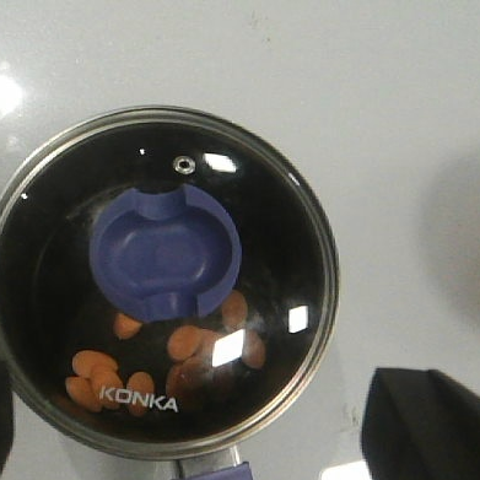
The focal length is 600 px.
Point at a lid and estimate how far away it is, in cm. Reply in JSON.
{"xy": [160, 273], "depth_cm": 24.5}
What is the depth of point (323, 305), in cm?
29.1
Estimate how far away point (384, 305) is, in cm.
38.3
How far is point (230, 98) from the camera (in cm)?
40.2
